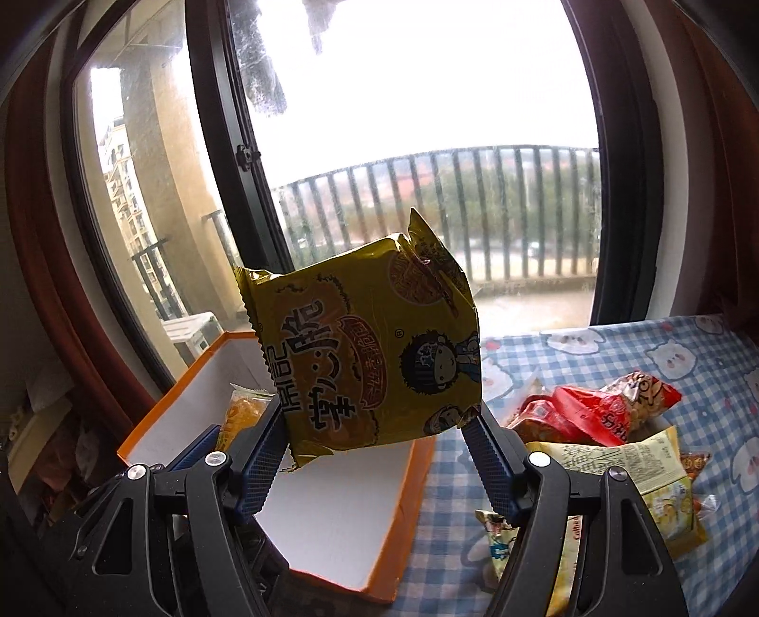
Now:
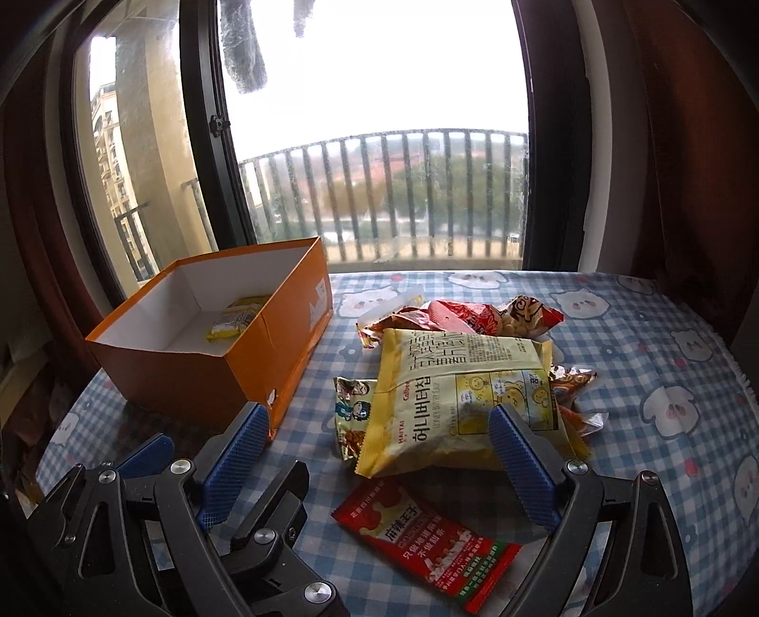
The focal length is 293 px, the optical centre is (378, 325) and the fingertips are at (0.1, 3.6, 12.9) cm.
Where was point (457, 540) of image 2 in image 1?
out of view
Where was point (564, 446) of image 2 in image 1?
[694, 540]
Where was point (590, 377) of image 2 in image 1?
[704, 458]
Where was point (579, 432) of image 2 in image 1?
[698, 517]
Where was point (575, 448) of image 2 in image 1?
[700, 538]
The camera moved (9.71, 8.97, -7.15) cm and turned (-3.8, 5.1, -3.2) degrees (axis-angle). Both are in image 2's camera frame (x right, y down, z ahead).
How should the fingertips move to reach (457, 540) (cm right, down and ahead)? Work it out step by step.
Same point in image 1: out of view, so can't triangulate
Depth by eye ≈ 15.7 cm
Right of the camera ≈ 5.5 cm
Down from the camera ≈ 14.9 cm
From the fingertips = (right, down, depth) - fingertips = (5.5, 14.9, 15.7) - (0.1, 3.6, 12.9) = (5.4, 11.3, 2.8) cm
Between the fingers? no
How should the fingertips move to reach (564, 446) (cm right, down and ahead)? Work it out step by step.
Same point in image 1: (694, 540)
Lens distortion: too large to triangulate
Depth by eye ≈ 17.0 cm
Right of the camera ≈ 13.7 cm
Down from the camera ≈ 8.9 cm
From the fingertips = (right, down, depth) - fingertips = (13.7, 8.9, 17.0) - (0.1, 3.6, 12.9) = (13.6, 5.3, 4.1) cm
Between the fingers? no
